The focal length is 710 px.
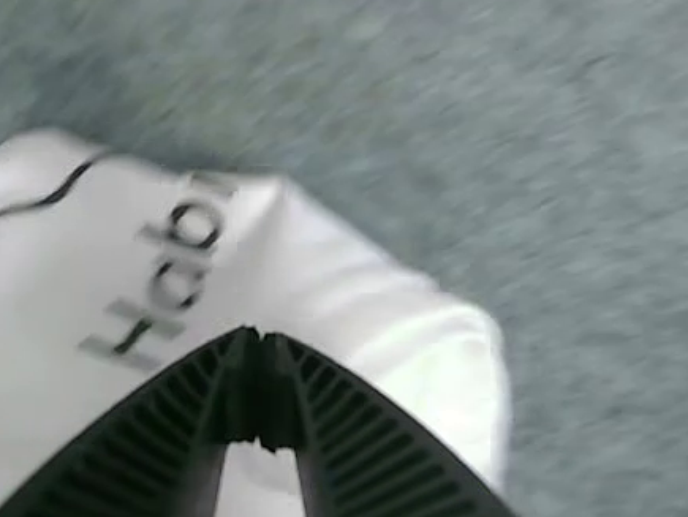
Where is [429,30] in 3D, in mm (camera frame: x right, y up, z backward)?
(29, 79, -242)

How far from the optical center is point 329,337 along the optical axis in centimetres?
16.1

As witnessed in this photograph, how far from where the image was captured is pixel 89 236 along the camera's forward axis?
0.557ft

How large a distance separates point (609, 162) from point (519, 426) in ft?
0.301

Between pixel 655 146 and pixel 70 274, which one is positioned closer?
pixel 70 274

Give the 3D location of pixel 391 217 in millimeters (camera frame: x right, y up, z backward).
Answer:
(14, 12, -213)

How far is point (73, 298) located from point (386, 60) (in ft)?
0.422

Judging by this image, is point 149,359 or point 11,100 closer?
point 149,359

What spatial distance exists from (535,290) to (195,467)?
5.37 inches

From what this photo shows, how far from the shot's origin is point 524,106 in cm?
23.3

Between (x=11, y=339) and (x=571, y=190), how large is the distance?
162 mm

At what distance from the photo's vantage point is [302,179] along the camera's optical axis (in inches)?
8.50

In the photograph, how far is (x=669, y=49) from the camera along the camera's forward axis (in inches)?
9.73

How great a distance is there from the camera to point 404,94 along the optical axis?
0.231 meters

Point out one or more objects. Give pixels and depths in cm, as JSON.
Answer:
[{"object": "white shirt", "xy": [38, 310], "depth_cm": 16.1}]

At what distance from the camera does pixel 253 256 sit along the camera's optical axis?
0.168 metres

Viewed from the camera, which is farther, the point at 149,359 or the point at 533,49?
the point at 533,49

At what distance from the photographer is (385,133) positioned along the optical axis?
224 millimetres
